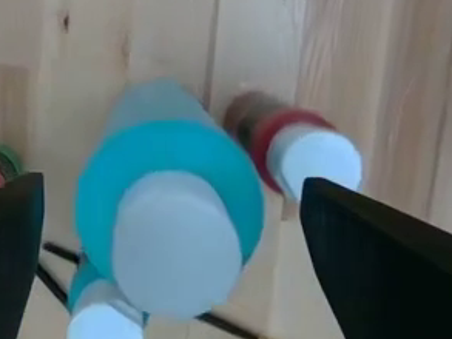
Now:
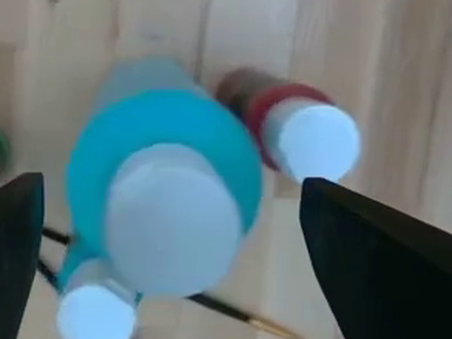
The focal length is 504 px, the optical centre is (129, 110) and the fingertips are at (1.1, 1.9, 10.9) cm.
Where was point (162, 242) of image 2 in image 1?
[166, 263]
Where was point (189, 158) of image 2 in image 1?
[194, 185]
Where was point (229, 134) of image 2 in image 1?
[232, 162]
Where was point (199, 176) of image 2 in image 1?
[203, 202]
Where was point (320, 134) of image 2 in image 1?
[323, 160]
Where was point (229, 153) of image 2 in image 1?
[232, 180]
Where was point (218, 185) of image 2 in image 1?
[221, 212]
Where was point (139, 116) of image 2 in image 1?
[146, 143]
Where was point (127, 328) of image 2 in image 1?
out of view
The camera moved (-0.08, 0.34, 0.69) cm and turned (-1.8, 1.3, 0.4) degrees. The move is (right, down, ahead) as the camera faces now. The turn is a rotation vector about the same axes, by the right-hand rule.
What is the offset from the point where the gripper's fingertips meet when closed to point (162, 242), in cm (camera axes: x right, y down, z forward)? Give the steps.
Same point in image 1: (166, 263)
Lens distortion: small
Corrected for the turn = (166, 263) rotated by (1.8, -1.3, -0.4) degrees = (155, 245)
Shift in x = 155 − 162 = -7 px, too small to triangulate
Estimated depth ≈ 10.0 cm
Right of the camera = (x − centre x) × depth / focal length = (162 − 129) × 10.0 / 504 = 0.7 cm
Down from the camera = (y − centre y) × depth / focal length = (242 − 110) × 10.0 / 504 = 2.6 cm
From the fingertips = (right, down, depth) − fingertips = (0.7, 2.6, 10.0) − (1.1, 1.9, 10.9) = (-0.4, 0.7, -0.9) cm
Between the fingers? yes
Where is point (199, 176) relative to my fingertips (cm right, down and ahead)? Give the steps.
Same point in image 1: (203, 202)
Lens distortion: small
Corrected for the turn = (203, 202) rotated by (1.8, -1.3, -0.4) degrees = (192, 185)
Shift in y = 185 − 176 = 9 px, too small to triangulate
Estimated depth ≈ 9.7 cm
Right of the camera = (x − centre x) × depth / focal length = (199 − 129) × 9.7 / 504 = 1.3 cm
Down from the camera = (y − centre y) × depth / focal length = (176 − 110) × 9.7 / 504 = 1.3 cm
From the fingertips = (right, down, depth) − fingertips = (1.3, 1.3, 9.7) − (1.1, 1.9, 10.9) = (0.2, -0.6, -1.2) cm
Between the fingers? yes
